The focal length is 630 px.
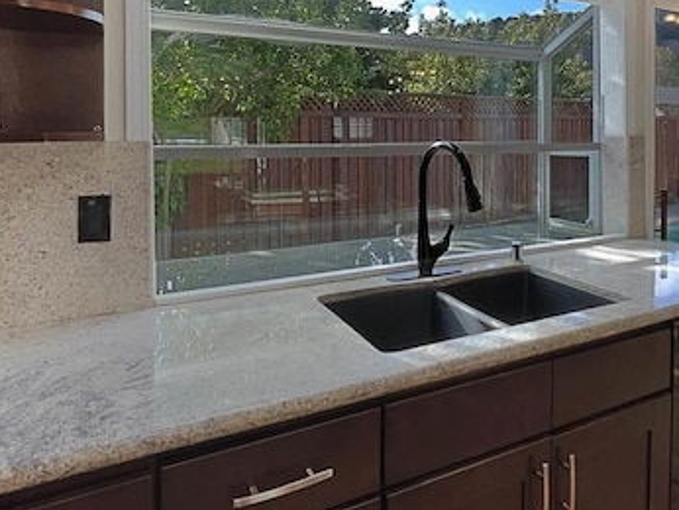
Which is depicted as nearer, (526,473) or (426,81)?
(526,473)

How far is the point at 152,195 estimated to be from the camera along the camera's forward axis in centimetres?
180

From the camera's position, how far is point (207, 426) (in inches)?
41.9

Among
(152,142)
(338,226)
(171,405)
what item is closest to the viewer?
(171,405)

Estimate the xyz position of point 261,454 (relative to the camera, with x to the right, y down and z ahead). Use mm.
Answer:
(-126, 339, 1131)

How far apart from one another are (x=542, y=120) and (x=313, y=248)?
3.88 feet

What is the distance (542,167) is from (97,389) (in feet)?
6.72

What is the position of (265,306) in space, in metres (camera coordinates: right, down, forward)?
(-0.19, 0.14, 1.78)

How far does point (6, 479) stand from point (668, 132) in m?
2.92

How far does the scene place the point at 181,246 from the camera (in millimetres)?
2005

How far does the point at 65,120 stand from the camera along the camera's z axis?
165 cm

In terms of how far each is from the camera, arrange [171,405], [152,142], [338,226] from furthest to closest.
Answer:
[338,226] → [152,142] → [171,405]

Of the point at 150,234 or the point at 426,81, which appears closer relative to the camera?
the point at 150,234

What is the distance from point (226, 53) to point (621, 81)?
1.68 m

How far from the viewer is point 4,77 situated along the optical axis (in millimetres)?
1581

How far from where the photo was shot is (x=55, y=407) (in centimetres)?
115

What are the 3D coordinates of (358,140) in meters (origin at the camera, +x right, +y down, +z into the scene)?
(0.07, -0.41, 2.22)

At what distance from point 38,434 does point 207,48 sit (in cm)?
130

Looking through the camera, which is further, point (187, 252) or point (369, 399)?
point (187, 252)

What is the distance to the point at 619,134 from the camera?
103 inches

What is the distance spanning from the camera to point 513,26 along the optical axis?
2.51 metres

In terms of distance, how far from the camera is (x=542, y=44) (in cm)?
259

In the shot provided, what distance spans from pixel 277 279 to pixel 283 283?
0.05 m
